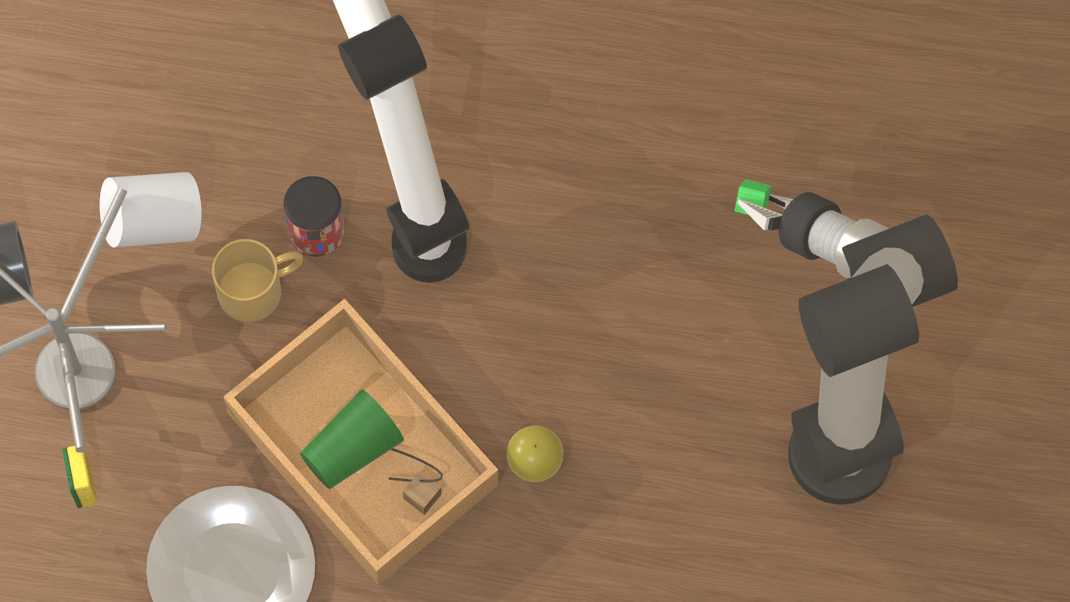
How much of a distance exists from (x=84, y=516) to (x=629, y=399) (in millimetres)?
712

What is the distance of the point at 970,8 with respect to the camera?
454.3cm

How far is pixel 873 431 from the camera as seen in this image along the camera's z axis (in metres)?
4.176

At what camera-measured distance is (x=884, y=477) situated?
4302 mm

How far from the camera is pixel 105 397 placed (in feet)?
14.295

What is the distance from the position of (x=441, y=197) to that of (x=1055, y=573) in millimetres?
913

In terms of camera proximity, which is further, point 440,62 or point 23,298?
point 440,62

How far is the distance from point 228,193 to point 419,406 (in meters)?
0.389

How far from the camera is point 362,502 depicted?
14.152 ft

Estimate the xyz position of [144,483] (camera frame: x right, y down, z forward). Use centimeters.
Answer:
(-49.8, 23.3, 432.2)

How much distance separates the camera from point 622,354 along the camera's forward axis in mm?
4383

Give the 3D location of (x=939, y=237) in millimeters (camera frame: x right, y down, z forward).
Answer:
(487, -76, 4078)

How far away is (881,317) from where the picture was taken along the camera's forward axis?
12.814 feet

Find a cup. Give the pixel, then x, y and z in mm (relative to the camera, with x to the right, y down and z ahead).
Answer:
(351,440), at (-229, 175, 4240)

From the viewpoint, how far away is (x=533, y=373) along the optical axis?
4.374m

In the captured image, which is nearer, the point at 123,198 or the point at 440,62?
the point at 123,198

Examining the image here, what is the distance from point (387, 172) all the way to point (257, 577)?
571mm

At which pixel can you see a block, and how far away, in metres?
(422, 493), 4.283 metres
